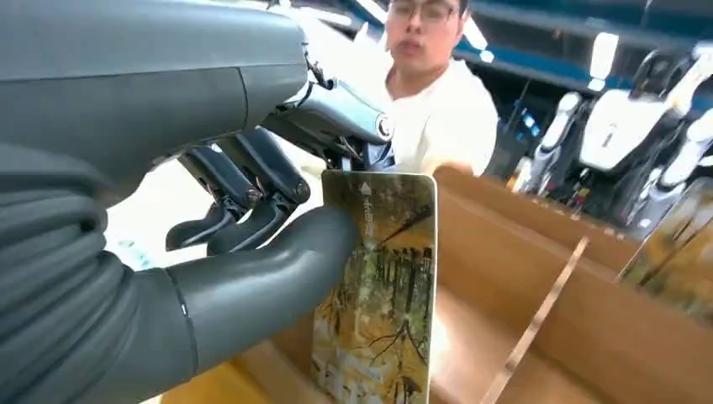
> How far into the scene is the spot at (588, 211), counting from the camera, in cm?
184.0 cm
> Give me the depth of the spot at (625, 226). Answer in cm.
176.9 cm
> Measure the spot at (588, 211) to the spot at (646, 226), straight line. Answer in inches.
9.6 in
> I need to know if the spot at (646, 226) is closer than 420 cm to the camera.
yes
